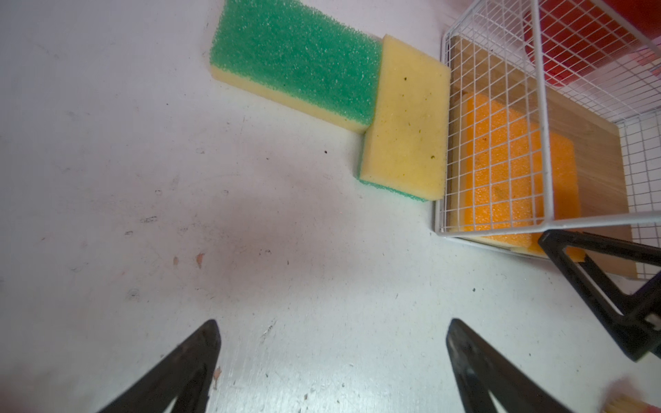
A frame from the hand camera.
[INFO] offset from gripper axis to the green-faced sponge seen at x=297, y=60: left 0.9 in; up 3.9 in
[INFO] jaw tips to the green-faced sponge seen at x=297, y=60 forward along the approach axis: 4.8 in
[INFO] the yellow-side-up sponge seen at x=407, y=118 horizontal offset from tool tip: right 2.4 in
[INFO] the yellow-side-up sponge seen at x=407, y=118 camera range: 7.2 in
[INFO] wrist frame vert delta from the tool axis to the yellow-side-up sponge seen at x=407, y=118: up 2.4 in
